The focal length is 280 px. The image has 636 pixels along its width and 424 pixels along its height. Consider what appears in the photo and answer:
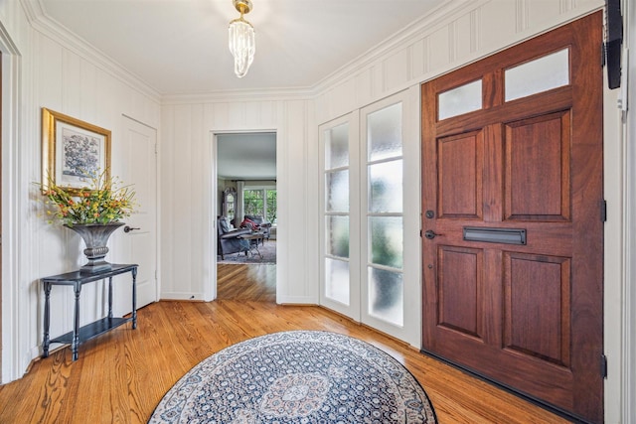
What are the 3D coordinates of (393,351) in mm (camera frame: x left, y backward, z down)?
(-578, -2125, 1072)

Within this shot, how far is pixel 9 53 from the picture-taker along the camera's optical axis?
175cm

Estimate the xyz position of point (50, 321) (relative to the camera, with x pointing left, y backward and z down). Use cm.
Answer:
(204, -210, 83)

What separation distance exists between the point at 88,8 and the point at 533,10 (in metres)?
2.88

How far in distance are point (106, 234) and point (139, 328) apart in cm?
94

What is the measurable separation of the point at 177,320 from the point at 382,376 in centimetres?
210

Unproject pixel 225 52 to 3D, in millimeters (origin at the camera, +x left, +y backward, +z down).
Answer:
(833, -2473, -1435)

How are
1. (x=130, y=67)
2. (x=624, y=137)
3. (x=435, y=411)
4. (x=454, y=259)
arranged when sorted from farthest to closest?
(x=130, y=67) → (x=454, y=259) → (x=435, y=411) → (x=624, y=137)

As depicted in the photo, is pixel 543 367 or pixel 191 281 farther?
pixel 191 281

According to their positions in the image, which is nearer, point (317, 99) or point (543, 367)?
point (543, 367)

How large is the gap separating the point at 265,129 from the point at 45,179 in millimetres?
2029

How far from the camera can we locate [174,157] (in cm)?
340

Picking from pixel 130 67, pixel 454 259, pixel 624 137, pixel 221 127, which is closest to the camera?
pixel 624 137

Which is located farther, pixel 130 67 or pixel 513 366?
pixel 130 67

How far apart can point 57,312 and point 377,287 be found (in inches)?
103

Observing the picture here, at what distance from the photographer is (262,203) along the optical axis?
443 inches

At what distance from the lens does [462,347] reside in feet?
6.09

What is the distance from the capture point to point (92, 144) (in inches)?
98.7

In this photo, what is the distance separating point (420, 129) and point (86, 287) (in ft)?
10.2

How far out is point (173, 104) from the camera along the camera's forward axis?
340 cm

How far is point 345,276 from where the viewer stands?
2.88 m

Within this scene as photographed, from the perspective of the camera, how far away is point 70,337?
2090mm

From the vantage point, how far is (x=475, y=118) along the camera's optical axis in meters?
1.79
